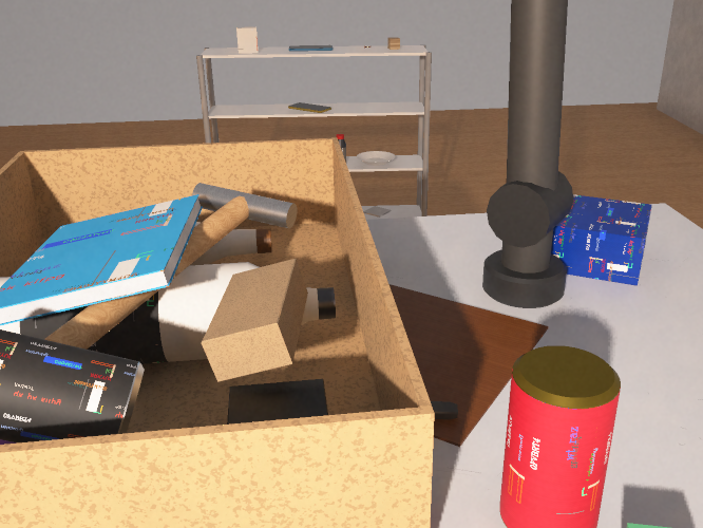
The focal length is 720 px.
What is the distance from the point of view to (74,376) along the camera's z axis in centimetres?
45.0

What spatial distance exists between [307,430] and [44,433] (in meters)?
0.168

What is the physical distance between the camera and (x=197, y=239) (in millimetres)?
668

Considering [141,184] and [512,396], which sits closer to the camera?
[512,396]

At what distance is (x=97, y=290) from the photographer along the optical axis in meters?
0.547

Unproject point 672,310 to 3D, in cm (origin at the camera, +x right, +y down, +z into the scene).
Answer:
(34.3, 5.0, 75.5)

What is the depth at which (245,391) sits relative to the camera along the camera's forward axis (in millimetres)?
522

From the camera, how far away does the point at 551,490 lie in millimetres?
444

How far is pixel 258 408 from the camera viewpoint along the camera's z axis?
0.503m

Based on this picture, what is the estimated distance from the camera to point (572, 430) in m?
0.422

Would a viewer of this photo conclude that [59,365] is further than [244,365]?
No

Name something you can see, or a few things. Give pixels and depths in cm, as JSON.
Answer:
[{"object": "can", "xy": [557, 446], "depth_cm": 42.9}, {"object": "box", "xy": [603, 239], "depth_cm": 80.3}, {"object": "book", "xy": [96, 262], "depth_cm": 59.7}]

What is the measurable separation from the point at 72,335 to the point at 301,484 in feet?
0.717

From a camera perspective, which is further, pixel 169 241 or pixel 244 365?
pixel 169 241

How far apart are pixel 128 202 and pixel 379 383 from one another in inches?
19.81

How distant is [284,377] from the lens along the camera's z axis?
25.69 inches

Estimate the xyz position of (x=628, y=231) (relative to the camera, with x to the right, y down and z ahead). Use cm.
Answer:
(31.4, -3.6, 80.2)

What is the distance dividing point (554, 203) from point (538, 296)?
0.102 meters
